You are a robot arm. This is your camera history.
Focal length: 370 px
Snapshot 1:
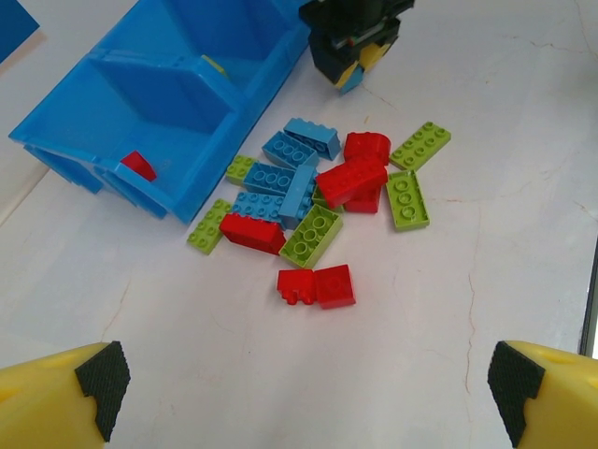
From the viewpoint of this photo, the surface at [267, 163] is 450mm away.
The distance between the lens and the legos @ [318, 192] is 383mm.
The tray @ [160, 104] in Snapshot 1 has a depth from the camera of 495mm.
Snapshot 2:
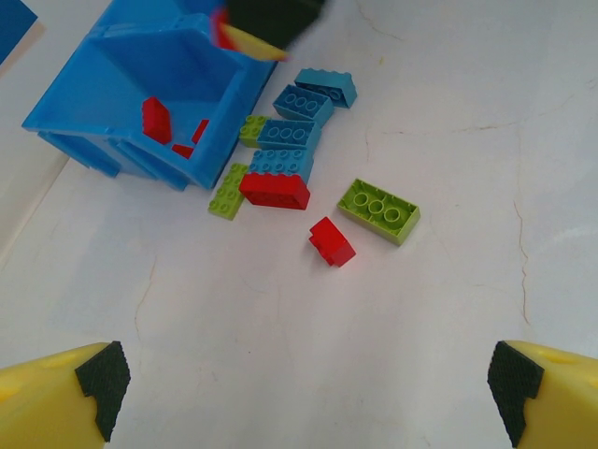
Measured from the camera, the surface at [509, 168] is 304mm away.
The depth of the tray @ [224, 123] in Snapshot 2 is 395mm.
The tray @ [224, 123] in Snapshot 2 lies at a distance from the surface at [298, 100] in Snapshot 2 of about 84mm.
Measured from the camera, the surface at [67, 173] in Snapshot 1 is 464mm away.
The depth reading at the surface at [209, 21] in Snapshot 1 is 538mm.
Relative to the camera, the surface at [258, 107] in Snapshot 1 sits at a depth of 460mm.
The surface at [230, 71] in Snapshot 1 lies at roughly 566mm from the camera.
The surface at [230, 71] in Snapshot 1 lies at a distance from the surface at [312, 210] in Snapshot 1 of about 318mm.
